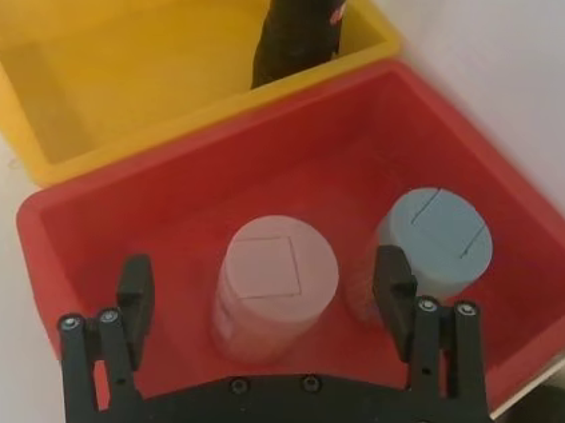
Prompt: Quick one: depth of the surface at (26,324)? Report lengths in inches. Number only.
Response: 10.8

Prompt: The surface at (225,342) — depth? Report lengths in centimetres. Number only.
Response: 26.2

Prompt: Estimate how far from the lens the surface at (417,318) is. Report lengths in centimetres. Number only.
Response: 15.4

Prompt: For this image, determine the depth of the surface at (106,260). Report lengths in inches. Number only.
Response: 11.5

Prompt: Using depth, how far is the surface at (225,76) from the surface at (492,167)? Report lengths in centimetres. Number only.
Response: 19.3

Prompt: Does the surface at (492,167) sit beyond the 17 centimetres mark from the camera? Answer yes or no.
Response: Yes.

